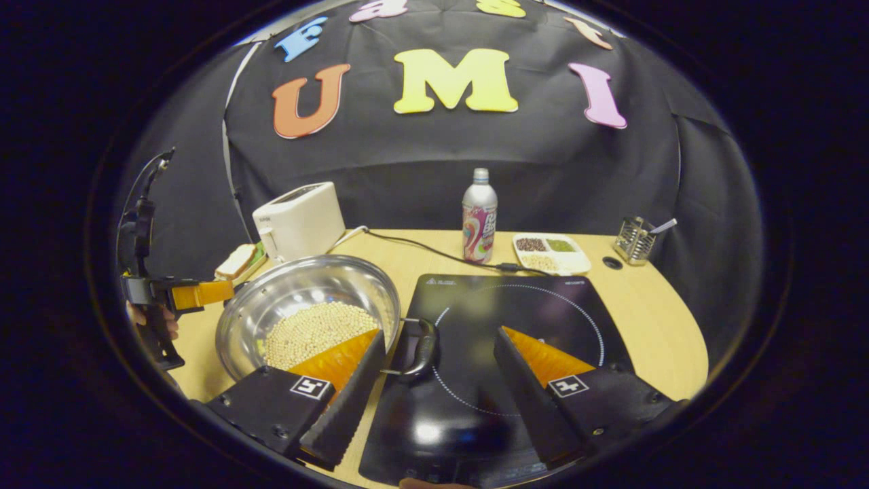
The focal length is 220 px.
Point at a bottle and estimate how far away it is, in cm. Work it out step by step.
Position in the image: (479, 216)
Endpoints: (462, 215), (496, 215)
Apparent size = 496 - 462 = 34 px
Physical size ≈ 6.5 cm
Distance = focal length · physical size / apparent size = 220 · 6.5 / 34 = 42.1 cm
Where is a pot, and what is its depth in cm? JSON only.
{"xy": [299, 286], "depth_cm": 31.8}
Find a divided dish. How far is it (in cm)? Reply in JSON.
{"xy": [551, 251], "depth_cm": 44.0}
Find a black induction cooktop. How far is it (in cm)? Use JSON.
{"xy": [536, 312], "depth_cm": 25.5}
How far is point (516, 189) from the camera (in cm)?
61.4
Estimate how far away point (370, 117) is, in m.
0.526
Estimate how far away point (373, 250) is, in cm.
51.1
